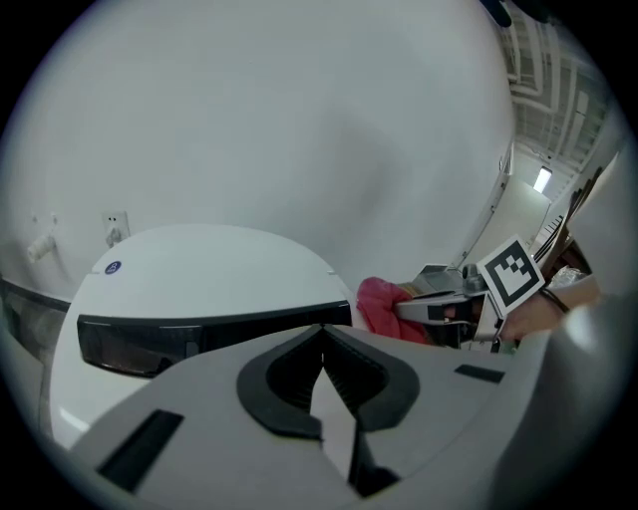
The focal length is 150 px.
Q1. How much more distant than the lid located at 199,269 is the cloth located at 382,306 (centimeters)? Number only.
A1. 6.6

Q2. Please determine whether point 250,298 is closer to the camera than point 297,163. Write 1 for yes and 0 for no.
A2. 1

Q3. Could you estimate how far point 443,161 is from the camera (centimeters)? Number only.
A3. 48.5

Q4. In this picture, how far from the camera is point 241,351 (centimeters)? Number only.
A4. 6.4

Q5. So which is further, point 372,258 or point 429,252?
A5. point 429,252

